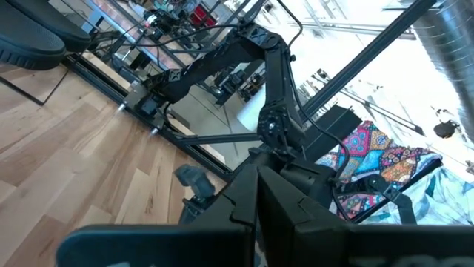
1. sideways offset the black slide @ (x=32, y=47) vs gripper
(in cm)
My estimate is 21 centimeters to the left.
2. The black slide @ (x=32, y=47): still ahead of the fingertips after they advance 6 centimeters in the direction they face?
Yes
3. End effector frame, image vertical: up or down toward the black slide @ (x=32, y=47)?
Up in the wrist-cam view.
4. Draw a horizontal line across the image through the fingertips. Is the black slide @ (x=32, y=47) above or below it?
In the image, the black slide @ (x=32, y=47) is above the fingertips.
